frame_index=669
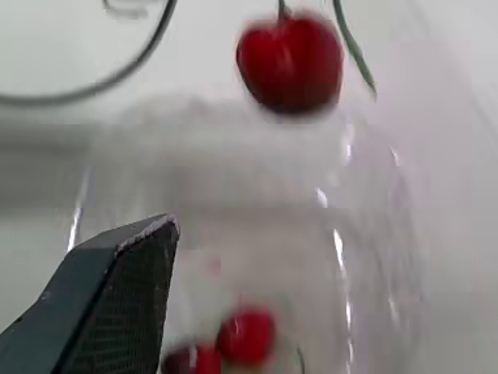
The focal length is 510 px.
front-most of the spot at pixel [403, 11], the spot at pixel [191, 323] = The spot at pixel [191, 323]
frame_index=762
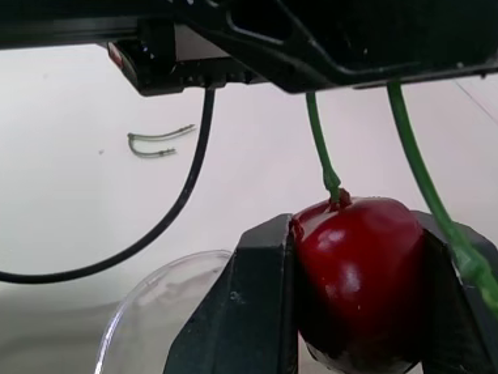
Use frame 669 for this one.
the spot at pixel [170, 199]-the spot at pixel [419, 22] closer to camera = The spot at pixel [170, 199]
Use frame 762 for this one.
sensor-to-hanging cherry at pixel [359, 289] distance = 73 mm
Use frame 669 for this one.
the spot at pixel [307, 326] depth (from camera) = 287 mm
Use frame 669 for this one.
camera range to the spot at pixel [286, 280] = 301 mm
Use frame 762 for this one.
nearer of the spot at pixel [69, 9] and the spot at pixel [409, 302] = The spot at pixel [409, 302]
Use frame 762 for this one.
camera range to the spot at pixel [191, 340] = 65 mm
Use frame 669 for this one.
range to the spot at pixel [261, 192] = 331 mm
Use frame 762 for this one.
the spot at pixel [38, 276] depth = 318 mm
